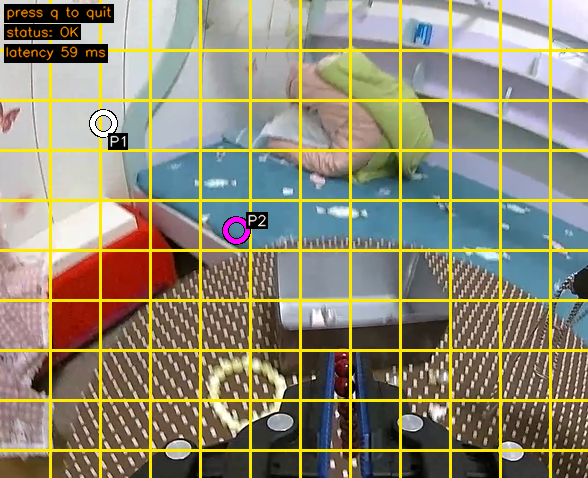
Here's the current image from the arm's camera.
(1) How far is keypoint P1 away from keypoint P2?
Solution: About 773mm.
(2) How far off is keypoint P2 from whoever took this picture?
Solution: About 981mm.
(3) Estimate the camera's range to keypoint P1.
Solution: About 1111mm.
